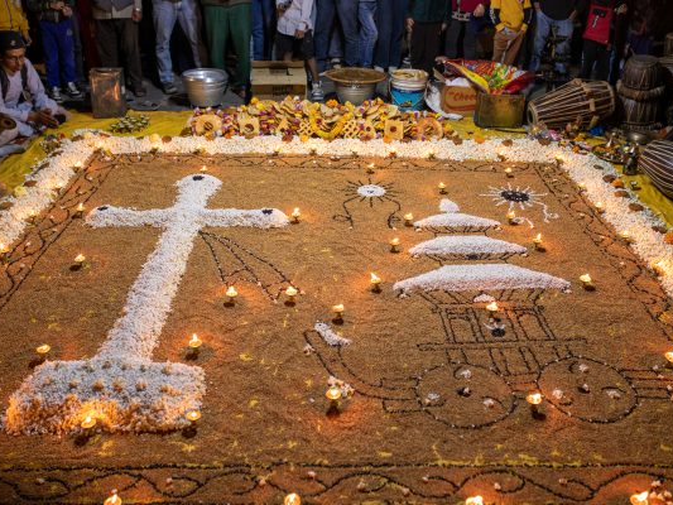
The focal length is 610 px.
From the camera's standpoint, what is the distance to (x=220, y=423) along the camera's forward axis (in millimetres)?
3336

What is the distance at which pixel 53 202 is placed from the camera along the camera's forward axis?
5.71 metres

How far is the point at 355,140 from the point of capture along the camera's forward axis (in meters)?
7.24

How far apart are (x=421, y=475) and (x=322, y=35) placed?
8388mm

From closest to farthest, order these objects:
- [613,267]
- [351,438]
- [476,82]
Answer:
[351,438]
[613,267]
[476,82]

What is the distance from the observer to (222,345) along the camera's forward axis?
12.9 ft

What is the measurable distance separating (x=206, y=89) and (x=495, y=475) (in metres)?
6.79

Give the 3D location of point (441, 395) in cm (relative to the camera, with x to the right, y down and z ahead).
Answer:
(61, 83, 354)

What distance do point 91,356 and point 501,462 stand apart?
2.50 metres

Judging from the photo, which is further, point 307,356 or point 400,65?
point 400,65

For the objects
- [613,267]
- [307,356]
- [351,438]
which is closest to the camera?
[351,438]

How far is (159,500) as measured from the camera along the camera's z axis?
9.52 ft

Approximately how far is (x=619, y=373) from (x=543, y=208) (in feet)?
7.80

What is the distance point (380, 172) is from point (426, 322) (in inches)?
107

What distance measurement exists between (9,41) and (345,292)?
5.25 metres

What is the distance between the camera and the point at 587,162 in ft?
22.4

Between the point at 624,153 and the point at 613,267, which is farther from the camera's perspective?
the point at 624,153

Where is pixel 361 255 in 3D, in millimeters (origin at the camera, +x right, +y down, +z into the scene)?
(205, 26, 4960)

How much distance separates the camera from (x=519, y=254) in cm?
500

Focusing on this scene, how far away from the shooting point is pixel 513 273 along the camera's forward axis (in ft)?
15.0

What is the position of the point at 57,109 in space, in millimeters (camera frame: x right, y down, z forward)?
(-3539, -1818, 7785)

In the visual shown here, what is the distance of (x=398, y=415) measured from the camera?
3.40 metres
